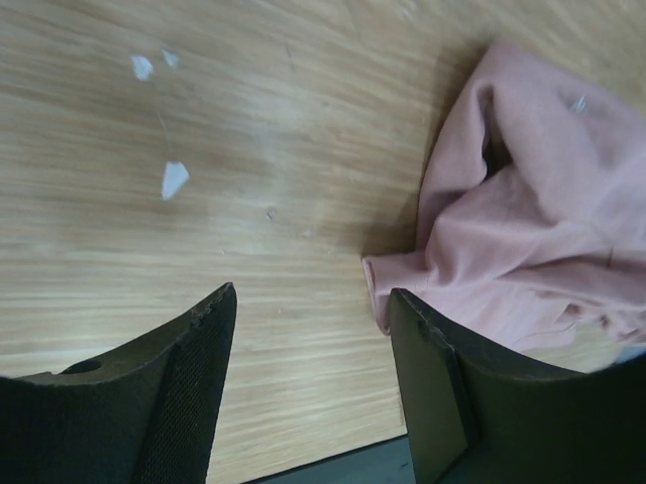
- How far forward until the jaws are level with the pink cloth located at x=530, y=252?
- Estimated 65 mm.
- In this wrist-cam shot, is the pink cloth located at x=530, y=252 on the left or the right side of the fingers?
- Hmm, right.
